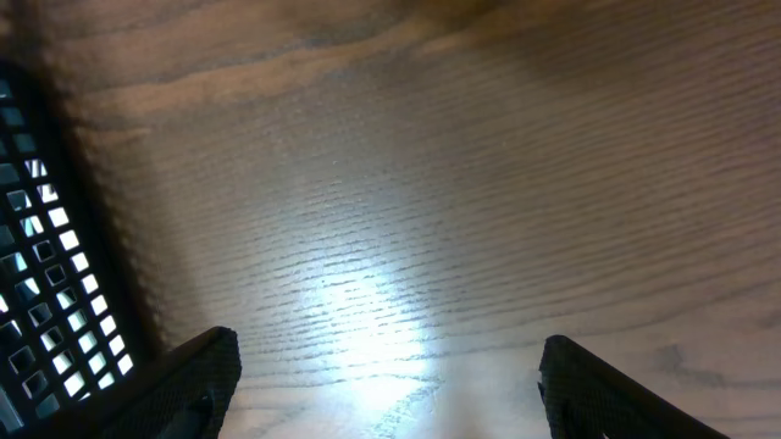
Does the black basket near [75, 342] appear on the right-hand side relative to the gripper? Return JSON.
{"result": false}
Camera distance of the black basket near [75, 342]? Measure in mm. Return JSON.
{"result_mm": 185}
